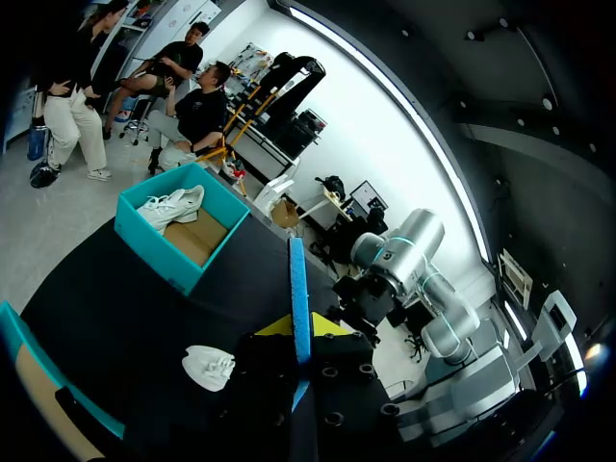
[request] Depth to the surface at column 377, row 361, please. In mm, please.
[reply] 2273 mm
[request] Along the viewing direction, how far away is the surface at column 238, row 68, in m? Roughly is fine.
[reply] 2.27 m
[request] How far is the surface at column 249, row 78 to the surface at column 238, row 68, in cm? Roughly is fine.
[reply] 30 cm
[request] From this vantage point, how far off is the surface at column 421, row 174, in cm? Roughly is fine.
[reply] 288 cm
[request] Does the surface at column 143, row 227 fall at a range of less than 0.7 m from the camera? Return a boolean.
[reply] True
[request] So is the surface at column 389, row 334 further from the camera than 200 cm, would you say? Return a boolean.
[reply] True
